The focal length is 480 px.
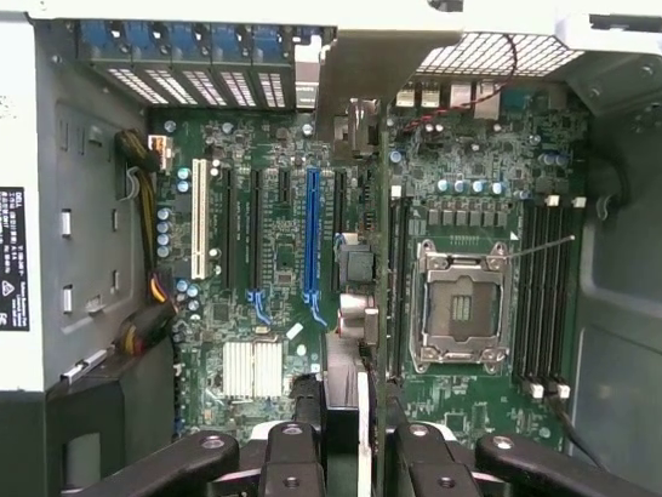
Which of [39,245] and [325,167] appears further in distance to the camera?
[325,167]

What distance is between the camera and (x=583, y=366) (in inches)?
14.36

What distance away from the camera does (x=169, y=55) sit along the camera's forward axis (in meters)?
0.24

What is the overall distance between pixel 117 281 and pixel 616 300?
0.34m

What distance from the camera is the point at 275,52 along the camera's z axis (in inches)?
9.50

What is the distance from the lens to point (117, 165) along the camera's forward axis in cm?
29.5

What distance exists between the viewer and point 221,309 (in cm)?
35.6

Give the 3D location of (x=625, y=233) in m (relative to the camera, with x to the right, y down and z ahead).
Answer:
(0.199, -0.010, 0.326)

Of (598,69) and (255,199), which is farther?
(255,199)

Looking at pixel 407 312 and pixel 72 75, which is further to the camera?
pixel 407 312

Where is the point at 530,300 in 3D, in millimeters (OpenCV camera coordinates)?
(153, 40, 370)

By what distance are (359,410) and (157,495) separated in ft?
0.17

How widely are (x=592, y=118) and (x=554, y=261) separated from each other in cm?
11.0

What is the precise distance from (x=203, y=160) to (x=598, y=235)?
0.29 metres

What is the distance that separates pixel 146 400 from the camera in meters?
0.28

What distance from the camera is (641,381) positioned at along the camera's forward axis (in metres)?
0.30

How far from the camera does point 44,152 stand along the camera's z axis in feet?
0.69

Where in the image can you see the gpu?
(358, 274)

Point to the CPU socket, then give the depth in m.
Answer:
(461, 308), 0.366 m
